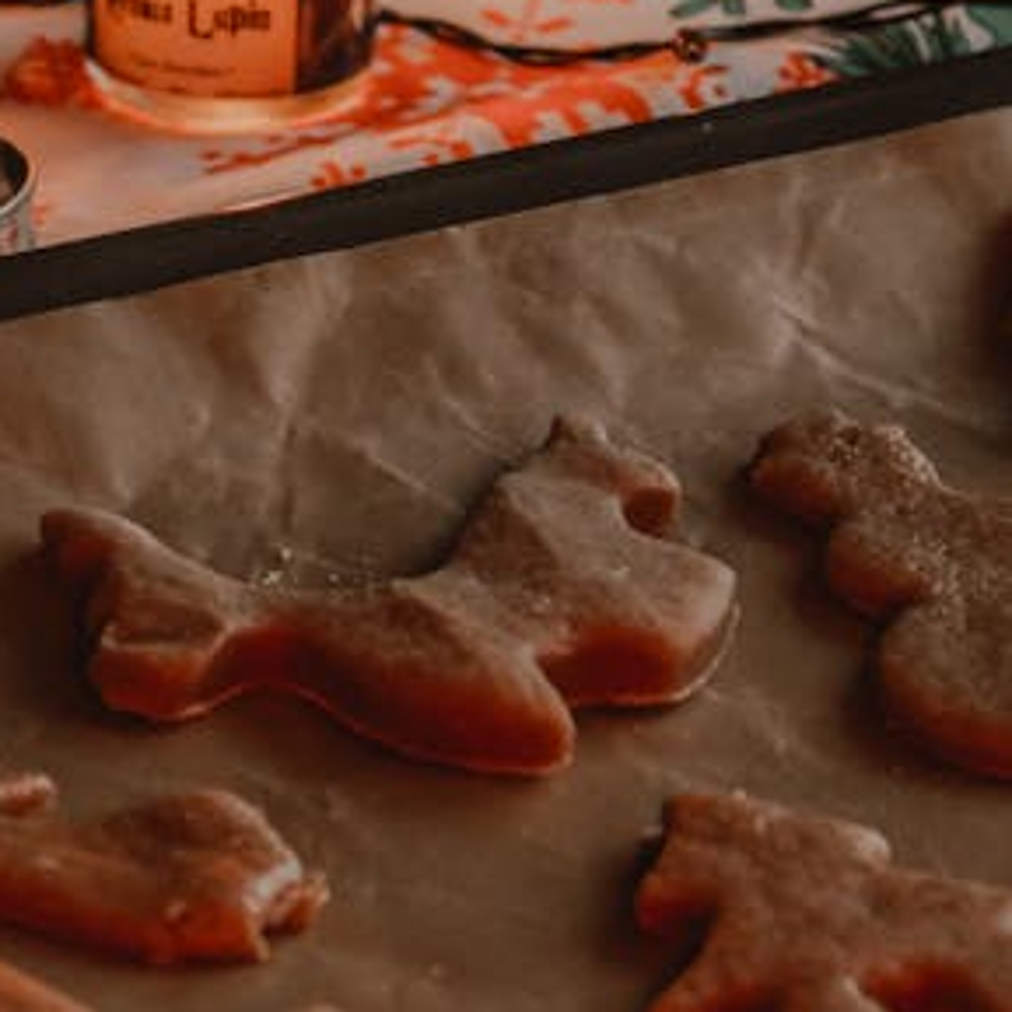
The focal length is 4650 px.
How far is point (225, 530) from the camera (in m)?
0.648
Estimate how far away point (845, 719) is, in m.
0.622
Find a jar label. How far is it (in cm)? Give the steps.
Location: (229, 8)
Endpoints: (92, 5), (372, 12)
Size in pixels = sqrt((372 - 92)^2 + (12 - 5)^2) = 280 px
Physical size ≈ 4.4 cm
Depth = focal length * physical size / size in pixels = 4650 * 4.4 / 280 = 73.1 cm
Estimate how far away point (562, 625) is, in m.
0.619
